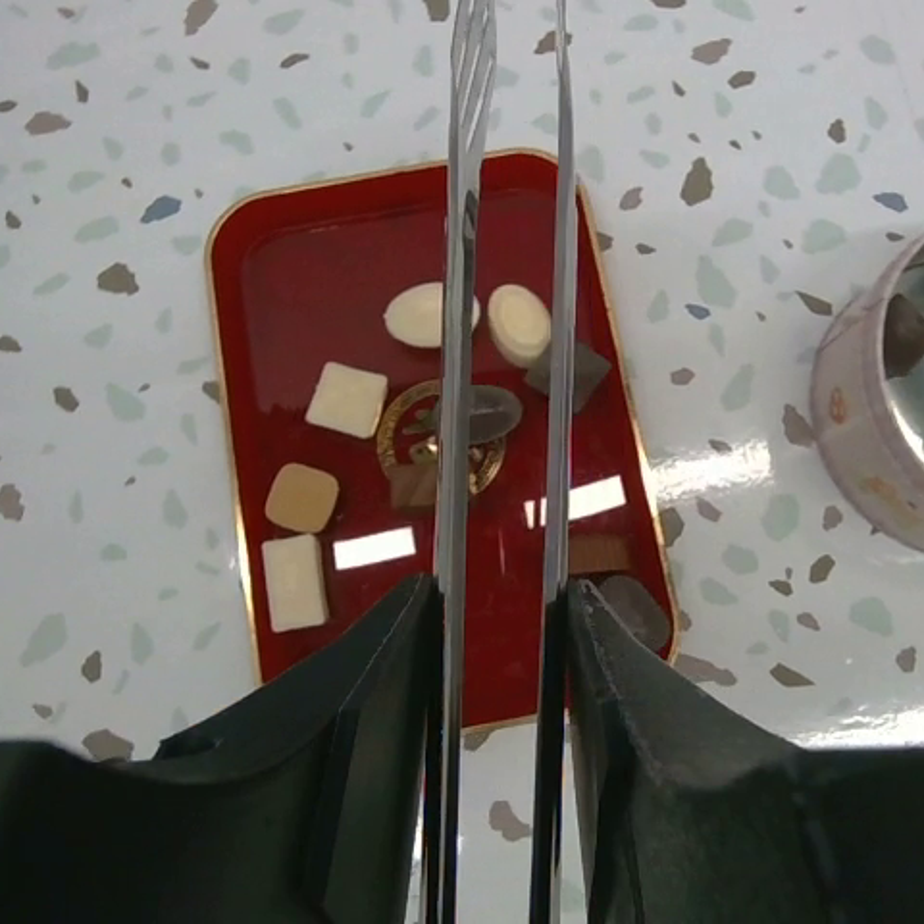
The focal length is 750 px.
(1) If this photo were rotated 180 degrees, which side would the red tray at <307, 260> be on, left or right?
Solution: right
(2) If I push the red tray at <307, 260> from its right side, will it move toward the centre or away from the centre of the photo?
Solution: away from the centre
